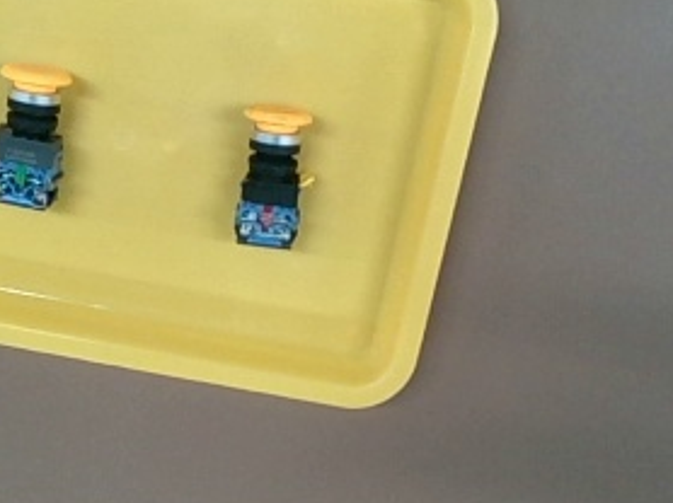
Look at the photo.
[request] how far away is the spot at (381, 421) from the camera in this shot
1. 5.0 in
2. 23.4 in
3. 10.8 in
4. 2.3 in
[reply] 2
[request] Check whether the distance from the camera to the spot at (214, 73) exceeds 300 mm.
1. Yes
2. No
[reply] 1
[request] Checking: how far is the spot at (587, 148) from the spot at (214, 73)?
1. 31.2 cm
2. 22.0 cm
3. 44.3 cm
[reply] 2
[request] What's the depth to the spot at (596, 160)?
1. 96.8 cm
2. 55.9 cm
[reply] 2
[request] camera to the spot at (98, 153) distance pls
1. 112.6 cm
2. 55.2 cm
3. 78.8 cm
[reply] 2
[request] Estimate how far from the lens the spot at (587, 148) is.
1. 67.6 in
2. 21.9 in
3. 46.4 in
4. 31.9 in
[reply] 2
